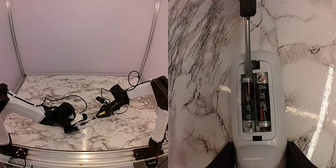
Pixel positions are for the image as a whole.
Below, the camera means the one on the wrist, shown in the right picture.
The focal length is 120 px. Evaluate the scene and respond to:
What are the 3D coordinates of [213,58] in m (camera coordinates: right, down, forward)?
(-0.044, -0.028, 0.126)

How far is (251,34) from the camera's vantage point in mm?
123

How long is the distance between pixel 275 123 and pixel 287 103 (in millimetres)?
27

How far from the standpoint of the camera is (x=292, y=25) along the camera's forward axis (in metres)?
0.116

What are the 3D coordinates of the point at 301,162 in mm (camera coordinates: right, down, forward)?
(30, 49, 59)

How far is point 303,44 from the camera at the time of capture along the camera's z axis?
10.9 cm

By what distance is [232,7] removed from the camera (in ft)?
0.459

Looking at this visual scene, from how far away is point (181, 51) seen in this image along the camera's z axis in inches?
5.57

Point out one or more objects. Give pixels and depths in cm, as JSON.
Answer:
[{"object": "white remote control", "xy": [259, 154], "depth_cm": 7.6}]

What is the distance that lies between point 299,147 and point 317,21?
0.138 meters

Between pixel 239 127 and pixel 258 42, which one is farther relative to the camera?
pixel 258 42

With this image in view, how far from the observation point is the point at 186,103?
0.122 metres

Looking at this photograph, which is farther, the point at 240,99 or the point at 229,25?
the point at 229,25

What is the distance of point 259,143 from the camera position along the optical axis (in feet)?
0.259

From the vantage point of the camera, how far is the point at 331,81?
0.096 metres

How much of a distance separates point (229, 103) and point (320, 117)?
3.43 inches

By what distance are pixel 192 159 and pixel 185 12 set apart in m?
0.230
